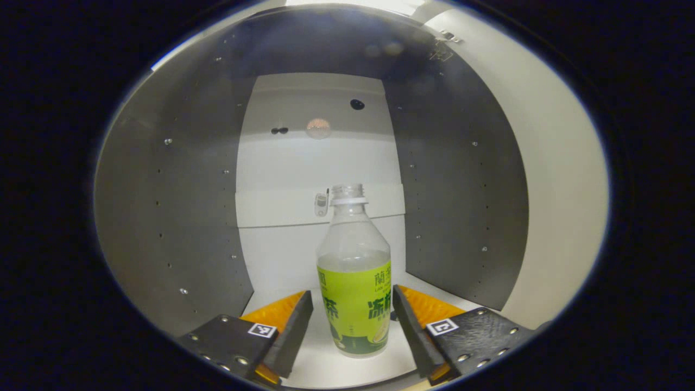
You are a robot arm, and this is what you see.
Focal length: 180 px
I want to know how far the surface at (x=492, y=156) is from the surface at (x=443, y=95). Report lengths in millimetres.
149 millimetres
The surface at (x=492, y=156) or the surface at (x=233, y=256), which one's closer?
the surface at (x=492, y=156)
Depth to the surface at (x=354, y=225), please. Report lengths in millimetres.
125 millimetres
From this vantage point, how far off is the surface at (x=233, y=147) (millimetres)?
284 millimetres
